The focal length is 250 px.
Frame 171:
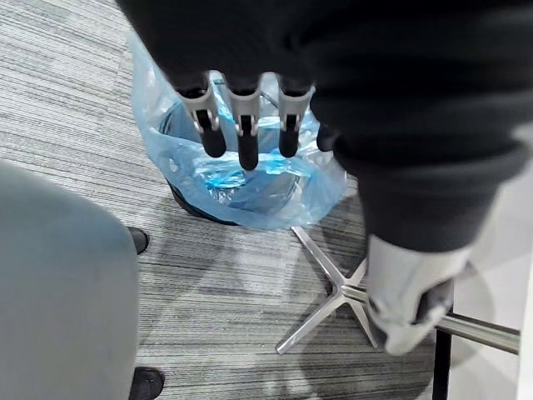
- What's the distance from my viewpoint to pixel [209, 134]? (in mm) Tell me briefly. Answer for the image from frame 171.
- 147 millimetres.
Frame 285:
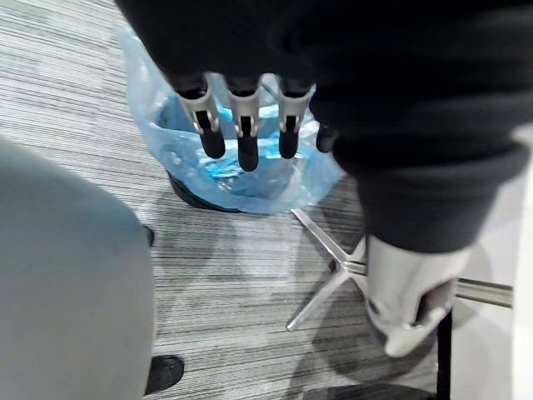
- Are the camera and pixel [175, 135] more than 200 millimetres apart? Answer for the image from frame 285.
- Yes
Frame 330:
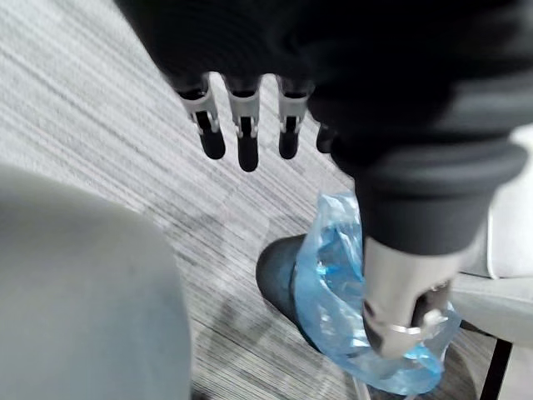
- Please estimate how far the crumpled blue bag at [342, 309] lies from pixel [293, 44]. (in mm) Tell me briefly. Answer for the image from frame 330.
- Somewhere around 318 millimetres.
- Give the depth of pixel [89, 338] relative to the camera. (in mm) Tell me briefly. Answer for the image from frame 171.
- Estimated at 125 millimetres.
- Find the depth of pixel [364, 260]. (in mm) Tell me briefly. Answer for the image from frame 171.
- About 723 millimetres from the camera.
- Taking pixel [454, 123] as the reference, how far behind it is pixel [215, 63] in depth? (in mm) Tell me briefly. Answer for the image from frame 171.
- Around 21 millimetres deeper.
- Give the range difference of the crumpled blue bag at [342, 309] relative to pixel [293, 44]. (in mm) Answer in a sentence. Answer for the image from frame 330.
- The crumpled blue bag at [342, 309] sits 262 millimetres further back.
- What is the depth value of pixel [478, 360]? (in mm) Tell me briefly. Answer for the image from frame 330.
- Around 901 millimetres.
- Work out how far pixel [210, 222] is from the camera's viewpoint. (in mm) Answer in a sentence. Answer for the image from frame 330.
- It's about 562 millimetres away.
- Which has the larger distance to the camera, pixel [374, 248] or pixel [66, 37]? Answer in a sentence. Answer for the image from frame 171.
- That would be pixel [66, 37].
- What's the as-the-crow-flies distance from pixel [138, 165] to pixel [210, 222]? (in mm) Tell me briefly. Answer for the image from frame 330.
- Estimated: 187 millimetres.
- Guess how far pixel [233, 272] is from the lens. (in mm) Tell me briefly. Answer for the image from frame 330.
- Estimated at 569 millimetres.
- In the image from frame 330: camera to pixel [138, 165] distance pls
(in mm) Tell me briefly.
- Estimated at 516 millimetres.
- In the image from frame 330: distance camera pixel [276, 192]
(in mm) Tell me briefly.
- Estimated at 638 millimetres.
